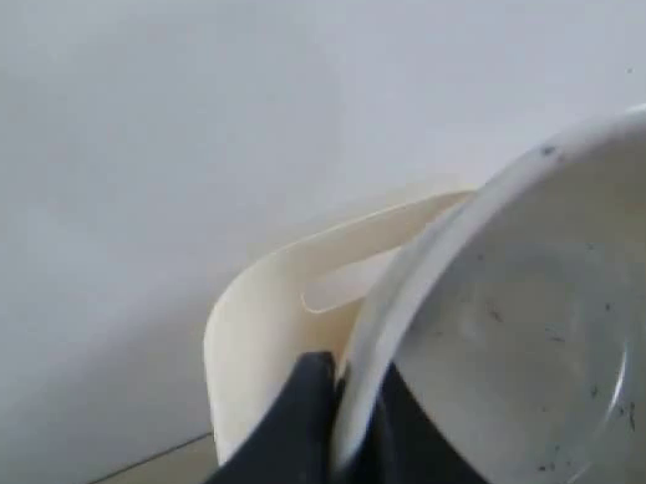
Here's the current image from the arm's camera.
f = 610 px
1. Looking from the camera, how much further away is the point at x=443, y=50 than the point at x=296, y=444 (centimetres)?
By about 19.9 cm.
2. Looking from the camera, how much further away is the point at x=286, y=65 than the point at x=583, y=473 (centimetres)?
By about 10.5 cm.
3. Looking from the camera, how much further away is the point at x=91, y=462 than the point at x=428, y=72 (centimetres)?
By about 9.2 cm.
